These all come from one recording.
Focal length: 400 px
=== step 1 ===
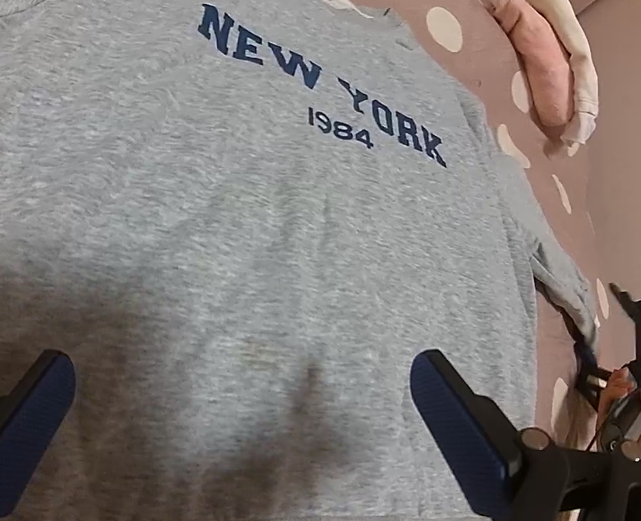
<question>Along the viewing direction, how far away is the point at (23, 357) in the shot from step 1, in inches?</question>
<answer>3.9 inches</answer>
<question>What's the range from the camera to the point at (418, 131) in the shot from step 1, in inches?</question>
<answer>11.8 inches</answer>
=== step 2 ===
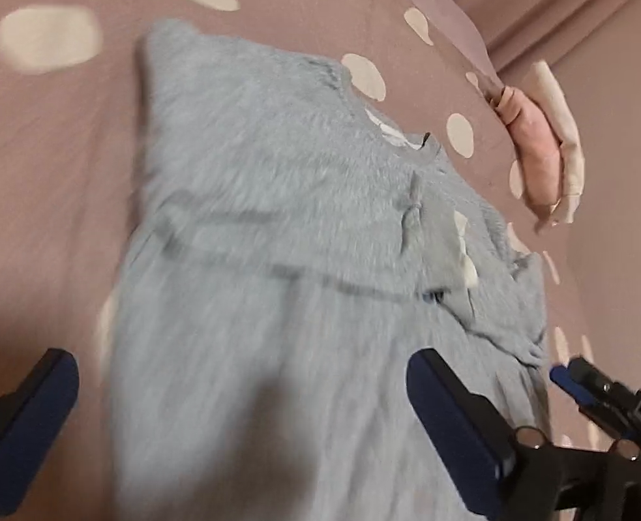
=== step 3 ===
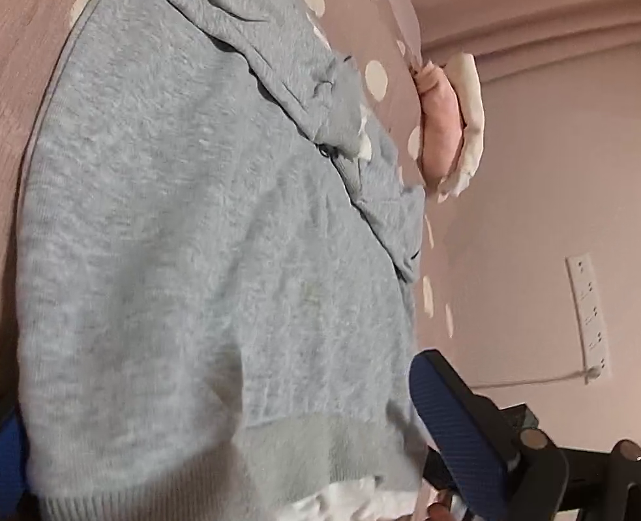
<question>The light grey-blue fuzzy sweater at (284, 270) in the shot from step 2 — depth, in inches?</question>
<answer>7.9 inches</answer>
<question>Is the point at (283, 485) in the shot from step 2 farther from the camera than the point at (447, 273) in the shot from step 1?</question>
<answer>no</answer>
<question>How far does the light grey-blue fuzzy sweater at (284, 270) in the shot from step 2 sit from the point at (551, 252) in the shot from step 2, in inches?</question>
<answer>28.0 inches</answer>
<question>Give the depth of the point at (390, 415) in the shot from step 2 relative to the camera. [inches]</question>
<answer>8.3 inches</answer>
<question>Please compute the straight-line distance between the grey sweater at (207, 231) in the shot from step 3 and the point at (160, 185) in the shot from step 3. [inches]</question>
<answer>1.2 inches</answer>
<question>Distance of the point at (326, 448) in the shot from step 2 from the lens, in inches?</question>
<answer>6.8 inches</answer>
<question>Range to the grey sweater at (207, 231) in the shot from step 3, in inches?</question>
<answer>6.3 inches</answer>
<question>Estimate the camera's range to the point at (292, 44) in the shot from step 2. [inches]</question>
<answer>13.7 inches</answer>
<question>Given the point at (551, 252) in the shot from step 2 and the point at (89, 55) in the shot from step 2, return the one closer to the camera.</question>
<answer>the point at (89, 55) in the shot from step 2</answer>
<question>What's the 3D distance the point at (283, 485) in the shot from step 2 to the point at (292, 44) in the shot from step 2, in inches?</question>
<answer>14.4 inches</answer>
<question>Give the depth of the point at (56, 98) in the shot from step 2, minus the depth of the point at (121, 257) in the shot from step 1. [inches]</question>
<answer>0.8 inches</answer>
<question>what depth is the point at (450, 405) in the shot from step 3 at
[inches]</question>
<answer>3.6 inches</answer>
